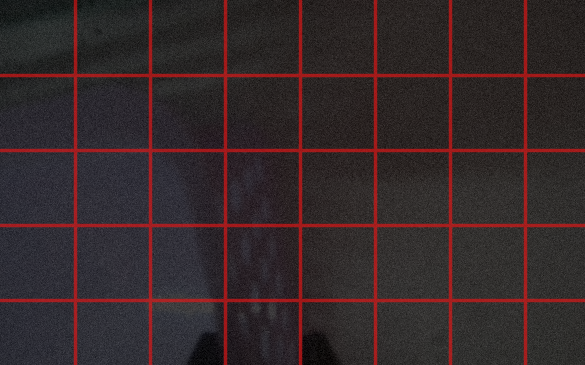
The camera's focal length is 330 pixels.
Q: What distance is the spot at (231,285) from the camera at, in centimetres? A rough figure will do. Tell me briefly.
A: 10 centimeters.
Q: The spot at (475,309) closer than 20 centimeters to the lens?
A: Yes.
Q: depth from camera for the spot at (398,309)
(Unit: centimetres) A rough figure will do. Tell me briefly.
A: Close to 15 centimeters.
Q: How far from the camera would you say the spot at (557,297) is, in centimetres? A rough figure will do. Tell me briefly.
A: 14 centimeters from the camera.
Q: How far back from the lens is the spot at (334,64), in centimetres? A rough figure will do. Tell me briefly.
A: Looks like 13 centimeters.
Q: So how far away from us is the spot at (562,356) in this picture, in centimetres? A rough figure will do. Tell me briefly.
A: Close to 15 centimeters.
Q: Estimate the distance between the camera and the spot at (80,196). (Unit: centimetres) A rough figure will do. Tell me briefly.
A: Depth: 15 centimeters.
